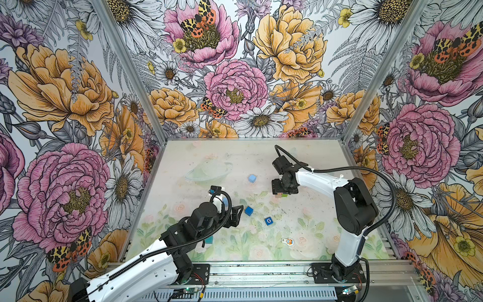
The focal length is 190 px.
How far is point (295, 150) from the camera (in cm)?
119.0
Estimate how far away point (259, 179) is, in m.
1.045
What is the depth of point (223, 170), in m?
1.089
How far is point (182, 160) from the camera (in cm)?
113.0
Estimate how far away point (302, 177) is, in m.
0.661
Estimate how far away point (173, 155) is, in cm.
115.4
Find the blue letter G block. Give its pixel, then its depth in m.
(268, 221), 0.880 m
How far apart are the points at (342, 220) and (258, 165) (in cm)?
63.1
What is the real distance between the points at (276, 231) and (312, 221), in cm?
18.0
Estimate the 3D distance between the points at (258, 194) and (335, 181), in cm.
49.1
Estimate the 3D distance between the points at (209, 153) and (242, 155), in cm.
20.5
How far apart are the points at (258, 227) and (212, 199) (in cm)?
33.5
